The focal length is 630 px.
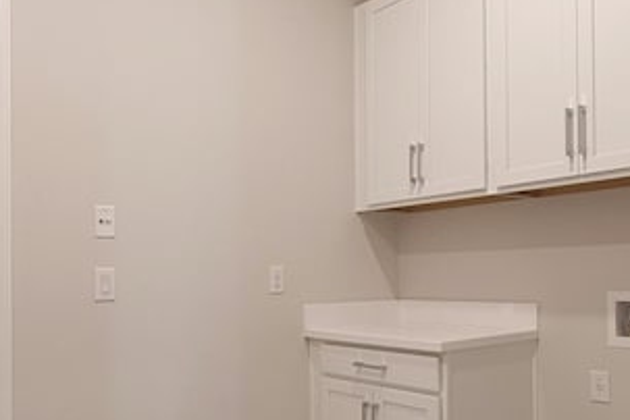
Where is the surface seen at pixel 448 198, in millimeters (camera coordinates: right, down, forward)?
(575, -42, 2684)

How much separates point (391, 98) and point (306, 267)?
34.9 inches

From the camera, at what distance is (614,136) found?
210 cm

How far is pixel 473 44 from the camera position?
2.63 meters

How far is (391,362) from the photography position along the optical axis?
8.08 ft

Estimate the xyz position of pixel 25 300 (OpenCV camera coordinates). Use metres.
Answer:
(-0.99, 0.32, 2.19)

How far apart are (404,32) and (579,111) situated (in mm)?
1031

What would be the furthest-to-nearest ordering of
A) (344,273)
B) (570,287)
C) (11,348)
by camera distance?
1. (344,273)
2. (570,287)
3. (11,348)

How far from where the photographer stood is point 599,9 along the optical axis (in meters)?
2.18

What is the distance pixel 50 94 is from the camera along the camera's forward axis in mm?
2320

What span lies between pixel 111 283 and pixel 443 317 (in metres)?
1.57

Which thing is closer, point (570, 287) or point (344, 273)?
point (570, 287)

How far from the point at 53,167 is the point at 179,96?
598 mm

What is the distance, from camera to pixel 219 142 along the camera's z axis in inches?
108

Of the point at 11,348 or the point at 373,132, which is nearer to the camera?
the point at 11,348

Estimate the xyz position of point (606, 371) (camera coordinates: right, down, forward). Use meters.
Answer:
(1.15, 0.64, 2.36)

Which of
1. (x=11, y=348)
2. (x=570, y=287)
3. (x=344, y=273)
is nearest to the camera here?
(x=11, y=348)

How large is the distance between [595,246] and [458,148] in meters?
0.68

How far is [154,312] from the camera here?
2460mm

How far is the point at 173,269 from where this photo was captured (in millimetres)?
2530

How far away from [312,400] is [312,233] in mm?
787

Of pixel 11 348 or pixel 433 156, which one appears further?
pixel 433 156

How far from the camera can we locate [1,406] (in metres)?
2.08
